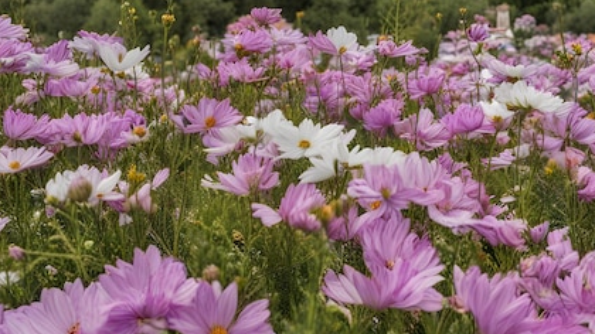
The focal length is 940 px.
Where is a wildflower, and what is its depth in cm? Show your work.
Pixel: (390, 271)
Edge pixels: (323, 285), (438, 261)
Size in pixels = √((438 − 323)² + (285 − 261)²) = 117 px
Actual size ≈ 8.0 cm
Depth = focal length × actual size ÷ size in pixels = 940 × 8.0 ÷ 117 = 64.3 cm
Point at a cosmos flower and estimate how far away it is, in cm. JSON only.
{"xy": [143, 296], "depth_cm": 63.3}
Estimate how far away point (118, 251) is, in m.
0.655
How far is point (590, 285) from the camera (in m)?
0.643
